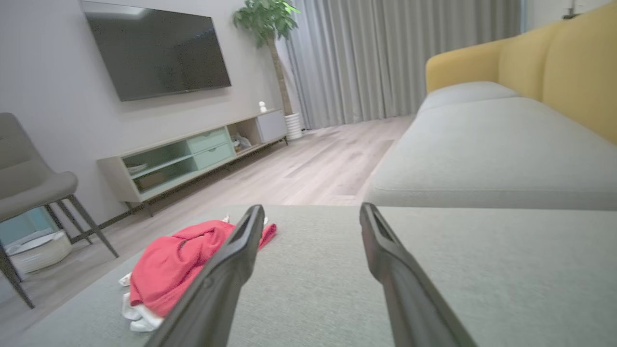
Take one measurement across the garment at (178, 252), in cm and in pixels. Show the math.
Actual size ~ 14.7 cm
Edges: (138, 305), (202, 223)
Apparent size = sqrt((202 - 138)**2 + (305 - 223)**2) = 104 px
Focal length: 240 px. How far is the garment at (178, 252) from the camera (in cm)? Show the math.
Distance from the camera = focal length * actual size / apparent size = 240 * 14.7 / 104 = 33.9 cm
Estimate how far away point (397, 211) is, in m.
0.392
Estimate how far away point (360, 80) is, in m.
3.394
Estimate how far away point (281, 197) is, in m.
1.588
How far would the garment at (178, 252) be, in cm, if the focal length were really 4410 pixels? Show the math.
Distance from the camera = focal length * actual size / apparent size = 4410 * 14.7 / 104 = 623.3 cm
